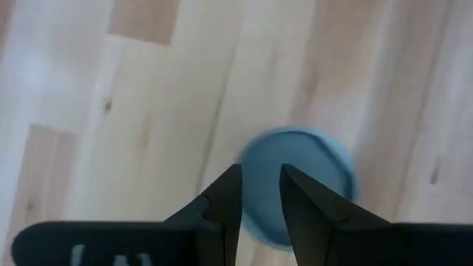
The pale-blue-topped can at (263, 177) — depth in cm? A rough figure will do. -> Approx. 12 centimetres.
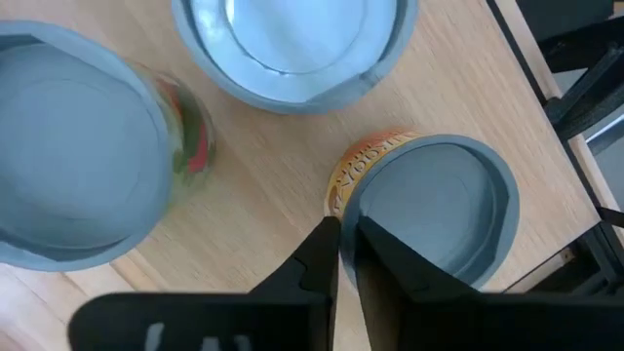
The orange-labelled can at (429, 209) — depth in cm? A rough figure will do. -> Approx. 12 centimetres.
